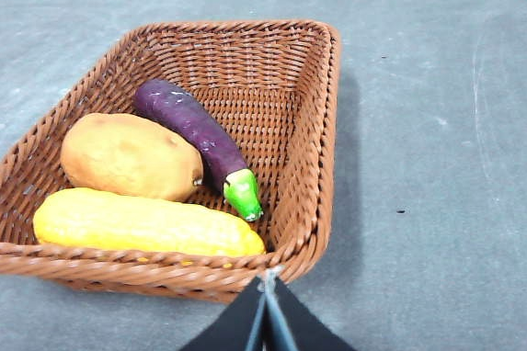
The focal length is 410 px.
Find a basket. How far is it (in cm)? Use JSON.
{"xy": [324, 168], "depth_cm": 22.4}
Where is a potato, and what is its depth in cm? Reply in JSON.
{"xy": [128, 157], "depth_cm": 23.8}
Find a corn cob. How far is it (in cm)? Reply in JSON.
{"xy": [145, 225], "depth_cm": 21.7}
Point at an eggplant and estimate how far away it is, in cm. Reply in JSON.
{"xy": [196, 131], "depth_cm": 27.9}
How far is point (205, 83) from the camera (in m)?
0.402
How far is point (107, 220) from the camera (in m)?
0.219
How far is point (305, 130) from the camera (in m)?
0.277
